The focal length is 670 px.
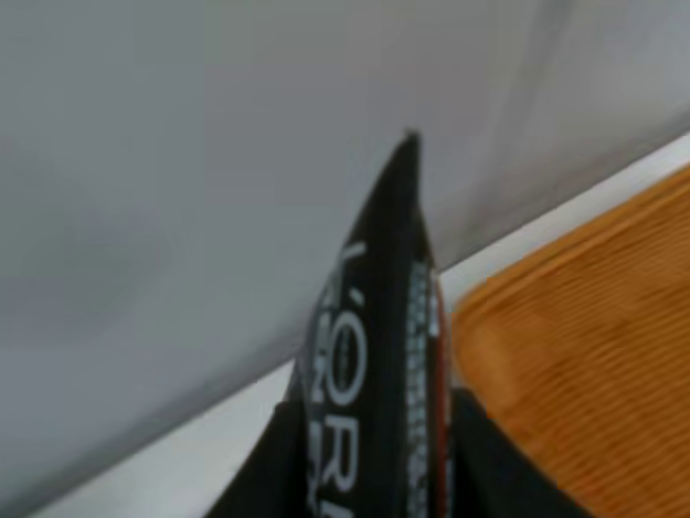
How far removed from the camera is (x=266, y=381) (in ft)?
1.30

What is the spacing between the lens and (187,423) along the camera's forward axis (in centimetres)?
38.6

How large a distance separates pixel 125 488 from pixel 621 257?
1.038 ft

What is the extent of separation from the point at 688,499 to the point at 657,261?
0.456ft

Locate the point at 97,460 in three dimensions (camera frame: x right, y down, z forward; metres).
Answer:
(-0.138, 0.113, 0.380)

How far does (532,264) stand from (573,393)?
0.255 ft

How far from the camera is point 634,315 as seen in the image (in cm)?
40.6

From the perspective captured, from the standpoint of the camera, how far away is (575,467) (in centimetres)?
36.2

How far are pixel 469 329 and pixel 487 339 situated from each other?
0.038ft

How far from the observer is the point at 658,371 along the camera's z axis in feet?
1.28

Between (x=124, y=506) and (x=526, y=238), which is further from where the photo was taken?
(x=526, y=238)

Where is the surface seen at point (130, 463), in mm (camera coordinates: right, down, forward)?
(-117, 112, 371)

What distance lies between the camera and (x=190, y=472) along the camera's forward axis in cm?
36.7

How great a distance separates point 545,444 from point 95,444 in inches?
9.93

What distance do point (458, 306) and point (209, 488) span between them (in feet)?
0.57

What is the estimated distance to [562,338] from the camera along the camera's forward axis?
400 mm

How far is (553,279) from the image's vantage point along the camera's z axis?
412 millimetres

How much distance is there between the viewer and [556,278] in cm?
41.2

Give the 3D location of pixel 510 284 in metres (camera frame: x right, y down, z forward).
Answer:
(0.100, 0.015, 0.406)
